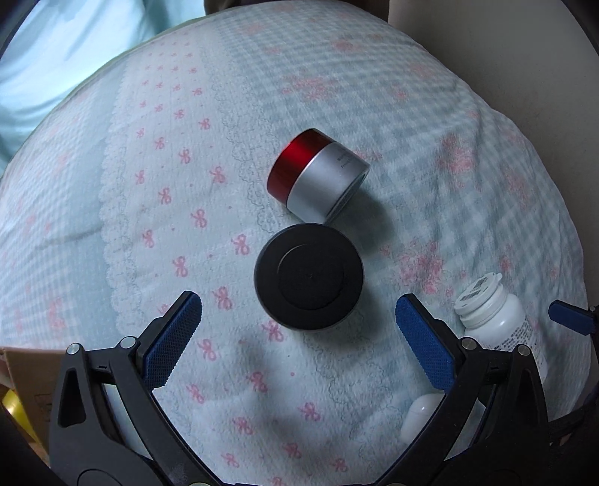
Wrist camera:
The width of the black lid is 0.050 m.
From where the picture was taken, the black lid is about 0.100 m away.
